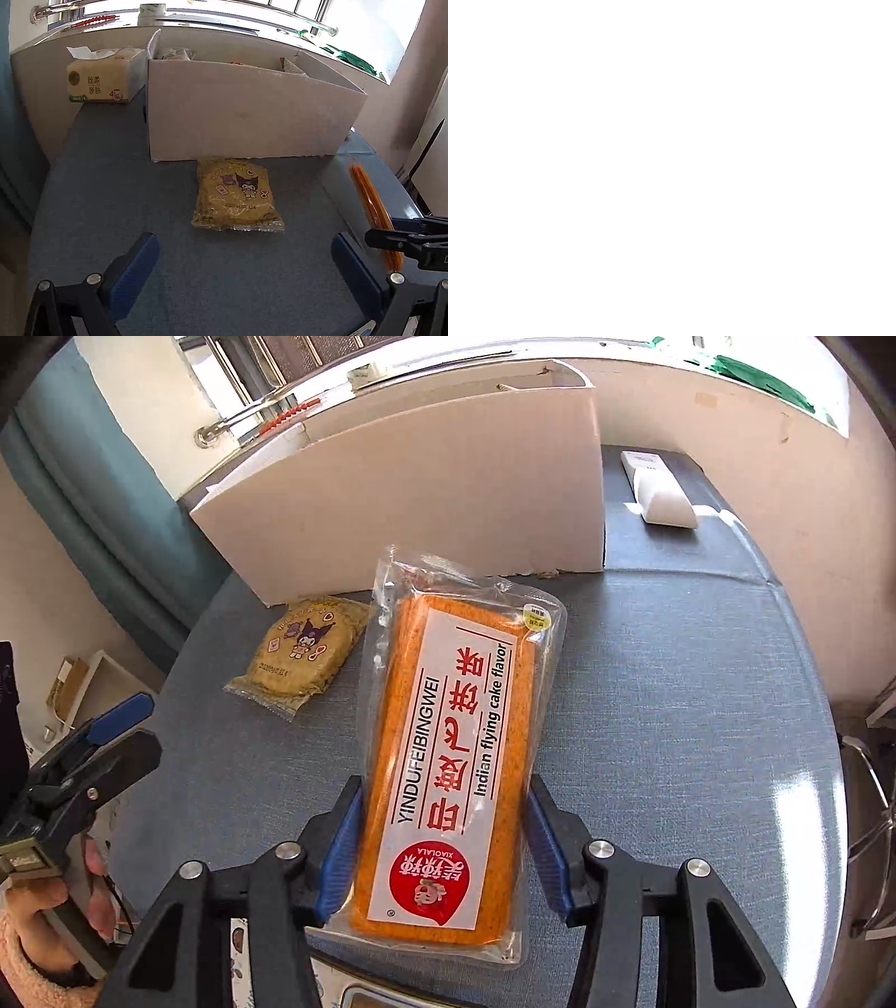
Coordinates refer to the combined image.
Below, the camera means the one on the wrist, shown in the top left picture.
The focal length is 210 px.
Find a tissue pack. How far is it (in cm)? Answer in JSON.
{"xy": [98, 81], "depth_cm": 25.3}
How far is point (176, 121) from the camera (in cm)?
19.8
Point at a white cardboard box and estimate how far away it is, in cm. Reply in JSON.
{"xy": [250, 114], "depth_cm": 21.5}
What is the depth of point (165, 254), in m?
0.158
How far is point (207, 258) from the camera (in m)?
0.167
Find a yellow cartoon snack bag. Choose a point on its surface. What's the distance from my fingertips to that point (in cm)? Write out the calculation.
Where the fingertips would meet: at (246, 228), depth ≈ 13.1 cm
Yellow cartoon snack bag: at (236, 196), depth ≈ 20.1 cm
Ahead = object depth - fingertip depth = 20.1 - 13.1 = 7.0 cm
Right of the fingertips ≈ -0.9 cm
Down from the fingertips ≈ -1.3 cm
Straight-line distance = √(ahead² + right² + down²) = √(7.0² + (-0.9)² + (-1.3)²) = 7.2 cm
